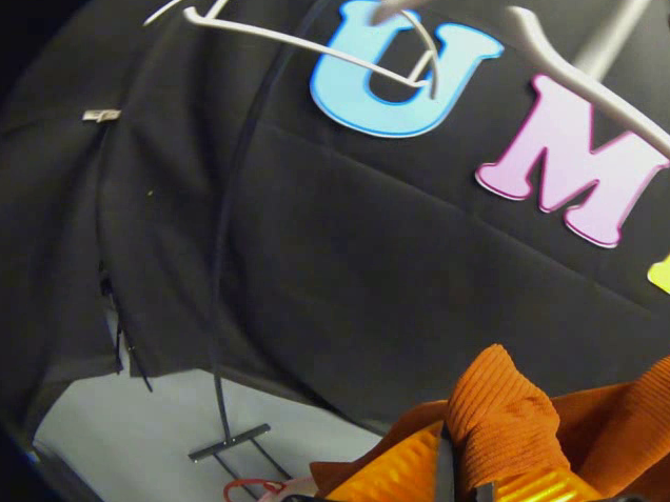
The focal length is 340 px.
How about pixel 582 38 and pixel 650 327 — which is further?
pixel 650 327

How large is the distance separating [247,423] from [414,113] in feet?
3.994

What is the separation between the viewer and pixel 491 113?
50.9 centimetres

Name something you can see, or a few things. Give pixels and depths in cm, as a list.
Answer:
- orange garment [508,415]: 9.5 cm

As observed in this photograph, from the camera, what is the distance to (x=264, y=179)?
29.21 inches

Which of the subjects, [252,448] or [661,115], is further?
[252,448]

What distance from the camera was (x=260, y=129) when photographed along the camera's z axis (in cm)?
69.3

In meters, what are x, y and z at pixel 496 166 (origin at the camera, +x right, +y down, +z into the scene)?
(0.285, -0.183, 0.549)

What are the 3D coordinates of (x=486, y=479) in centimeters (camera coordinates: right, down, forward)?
(3.8, 7.9, 7.2)

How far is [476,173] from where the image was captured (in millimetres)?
565

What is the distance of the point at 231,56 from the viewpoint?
629 millimetres

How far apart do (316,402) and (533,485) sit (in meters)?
1.157

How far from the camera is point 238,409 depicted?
1.130m

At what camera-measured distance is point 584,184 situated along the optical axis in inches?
19.57

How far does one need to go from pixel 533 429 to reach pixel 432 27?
2.190ft

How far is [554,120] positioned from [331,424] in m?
1.281

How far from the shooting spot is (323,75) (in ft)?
1.922
